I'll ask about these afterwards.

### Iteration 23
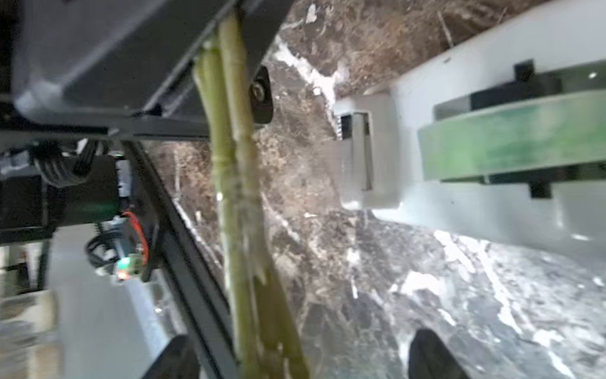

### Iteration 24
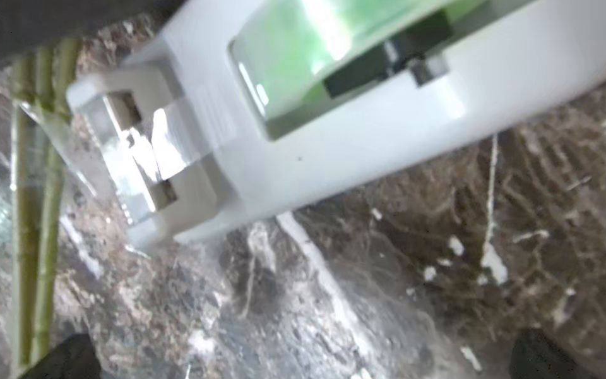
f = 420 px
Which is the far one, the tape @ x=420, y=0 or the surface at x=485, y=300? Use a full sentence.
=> Of the pair the tape @ x=420, y=0 and the surface at x=485, y=300, the one farther out is the surface at x=485, y=300.
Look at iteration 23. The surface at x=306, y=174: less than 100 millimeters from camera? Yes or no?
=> no
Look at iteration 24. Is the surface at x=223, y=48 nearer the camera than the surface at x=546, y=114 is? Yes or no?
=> yes
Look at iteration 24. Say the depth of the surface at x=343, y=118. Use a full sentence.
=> Measured from the camera, the surface at x=343, y=118 is 77 millimeters away.
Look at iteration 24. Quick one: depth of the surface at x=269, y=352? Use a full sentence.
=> Looking through the camera, the surface at x=269, y=352 is about 141 millimeters away.
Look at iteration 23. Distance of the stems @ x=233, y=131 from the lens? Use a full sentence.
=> The camera depth at the stems @ x=233, y=131 is 80 millimeters.
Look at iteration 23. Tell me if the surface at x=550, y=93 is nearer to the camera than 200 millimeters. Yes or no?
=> yes
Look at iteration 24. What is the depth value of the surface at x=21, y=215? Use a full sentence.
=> Along the camera's viewing axis, the surface at x=21, y=215 is 97 millimeters out.
